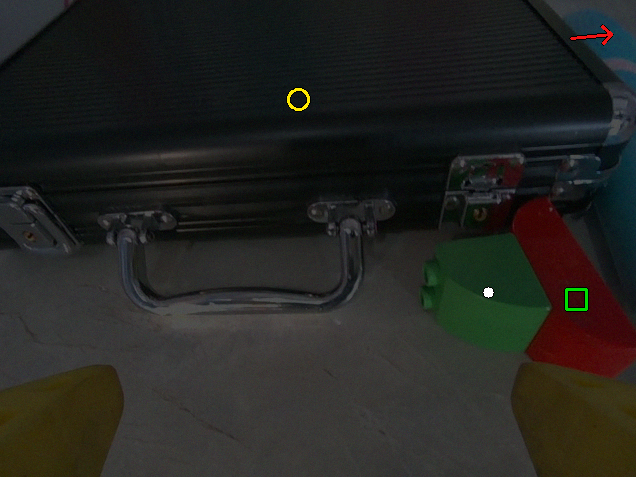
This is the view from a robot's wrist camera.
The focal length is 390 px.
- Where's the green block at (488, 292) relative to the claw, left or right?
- Right.
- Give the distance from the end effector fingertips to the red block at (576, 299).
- Approx. 88 millimetres.
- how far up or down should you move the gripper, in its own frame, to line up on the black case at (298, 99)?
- 54 millimetres up.
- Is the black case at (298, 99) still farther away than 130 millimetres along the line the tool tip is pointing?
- No.
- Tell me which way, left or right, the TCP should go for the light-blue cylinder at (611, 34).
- Right.
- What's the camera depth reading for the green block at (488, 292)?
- Approx. 127 millimetres.
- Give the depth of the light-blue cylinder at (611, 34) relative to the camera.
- Approx. 205 millimetres.
